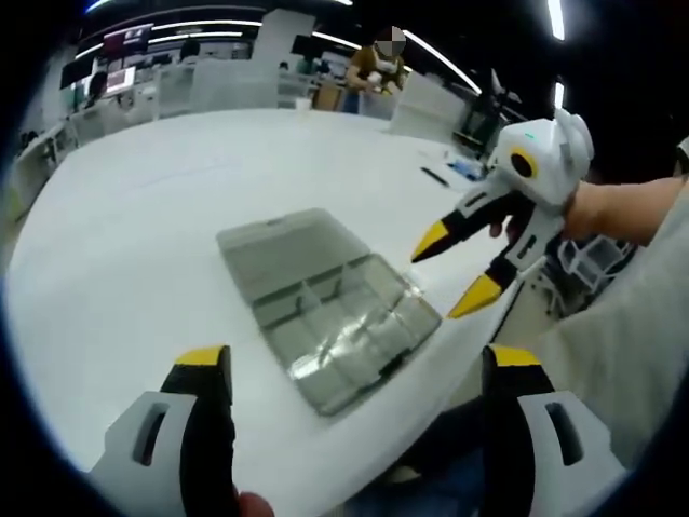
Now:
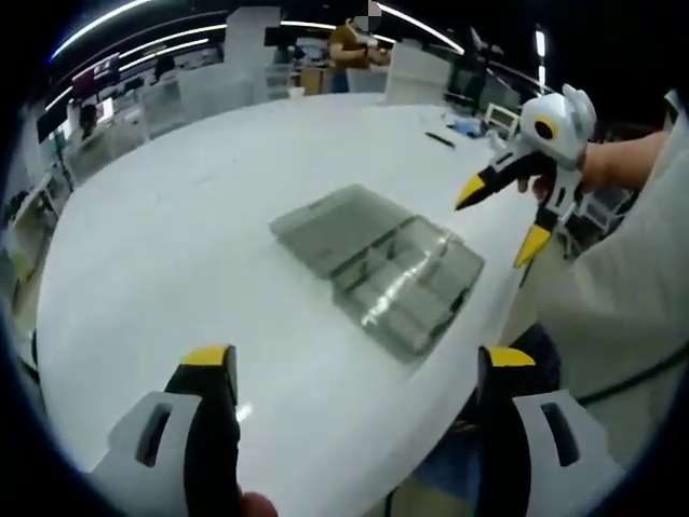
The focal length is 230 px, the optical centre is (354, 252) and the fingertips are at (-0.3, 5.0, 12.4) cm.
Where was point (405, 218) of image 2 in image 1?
[360, 255]
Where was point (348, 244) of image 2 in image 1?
[289, 272]
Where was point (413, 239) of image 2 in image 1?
[365, 279]
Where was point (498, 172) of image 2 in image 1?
[467, 217]
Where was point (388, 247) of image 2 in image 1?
[334, 284]
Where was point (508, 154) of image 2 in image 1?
[480, 195]
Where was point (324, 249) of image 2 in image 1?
[264, 273]
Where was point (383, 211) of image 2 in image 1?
[342, 242]
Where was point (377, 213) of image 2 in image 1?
[335, 243]
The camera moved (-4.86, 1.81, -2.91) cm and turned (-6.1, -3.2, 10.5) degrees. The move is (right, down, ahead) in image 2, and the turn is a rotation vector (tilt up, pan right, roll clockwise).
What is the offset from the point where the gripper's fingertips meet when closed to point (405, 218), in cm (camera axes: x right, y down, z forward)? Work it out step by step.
Same point in image 1: (360, 255)
Lens distortion: small
Without the rotation = (360, 255) rotated by (6.1, 3.2, -10.5) degrees = (371, 228)
Shift in x = 371 − 405 = -34 px
Pixels from centre = 371 − 354 = 17 px
Depth = (focal length × move right − pixels from centre × move ahead) / shift = (230 × (-4.86) − 17 × (-2.91)) / (-34) = (-1117.8 − (-49.47)) / (-34) = -1068.33 / (-34) = 31.4 cm
Right of the camera = (x − centre x) × depth / focal length = (405 − 354) × 31.4 / 230 = 7.0 cm
Down from the camera = (y − centre y) × depth / focal length = (218 − 252) × 31.4 / 230 = -4.6 cm
From the fingertips = (right, down, depth) − fingertips = (7.0, -4.6, 31.4) − (-0.3, 5.0, 12.4) = (7.3, -9.6, 19.0) cm
If I closed now, would that point be between the fingertips? no
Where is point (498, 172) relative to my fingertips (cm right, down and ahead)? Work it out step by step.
Same point in image 1: (467, 217)
Lens distortion: too large to triangulate
Depth ≈ 21.1 cm
Right of the camera ≈ 16.2 cm
Down from the camera ≈ -9.0 cm
From the fingertips = (right, down, depth) − fingertips = (16.2, -9.0, 21.1) − (-0.3, 5.0, 12.4) = (16.5, -14.0, 8.7) cm
If I closed now, would that point be between the fingertips? no
